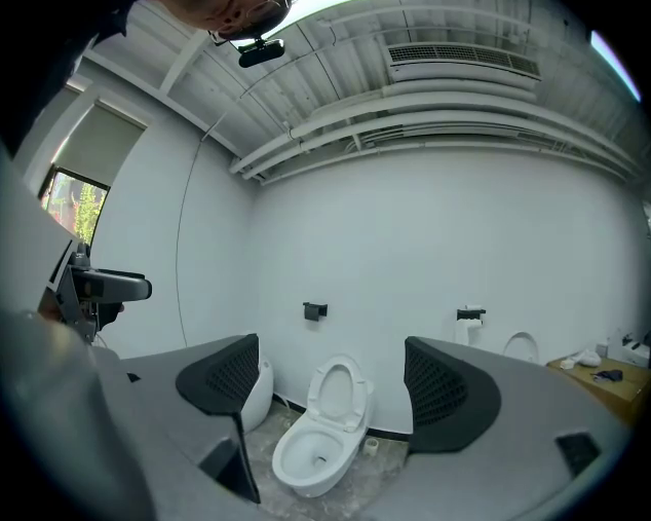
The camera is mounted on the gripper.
Compute the depth of the spot at pixel (408,152) in camera coordinates.
1) 4.088 m
2) 0.625 m
3) 2.186 m
4) 1.169 m

4

What's the spatial distance between the spot at pixel (347,364) and the spot at pixel (408,152)?
1) 1.181 m
2) 1.770 m

2

Please verify whether the lens is less than 1.4 m from the spot at pixel (359,323).
1) Yes
2) No

1

What's the distance to the spot at pixel (285,218) from the camera position?
1) 15.555 m
2) 7.348 m
3) 3.471 m
4) 1.640 m

4

For this image, determine the depth of the spot at pixel (420,296).
1) 0.933 m
2) 0.560 m
3) 1.554 m

1

How far does the spot at pixel (347,364) lie from the point of view of this shot?
1) 0.447 m
2) 0.252 m
3) 1.401 m
4) 0.791 m

4

